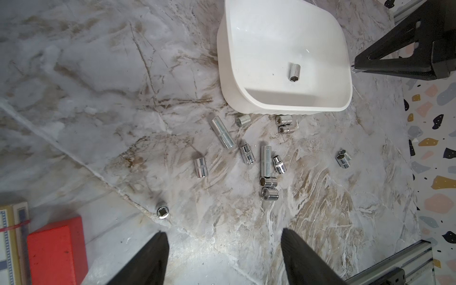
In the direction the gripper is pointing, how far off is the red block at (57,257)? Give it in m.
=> Approximately 0.024 m
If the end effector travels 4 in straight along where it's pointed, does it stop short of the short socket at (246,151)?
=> Yes
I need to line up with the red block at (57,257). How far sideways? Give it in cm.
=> Left 14.9 cm
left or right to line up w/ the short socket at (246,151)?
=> Right
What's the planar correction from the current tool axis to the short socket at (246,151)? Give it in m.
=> Right 0.032 m; down 0.029 m
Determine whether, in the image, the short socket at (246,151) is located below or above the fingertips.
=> Above
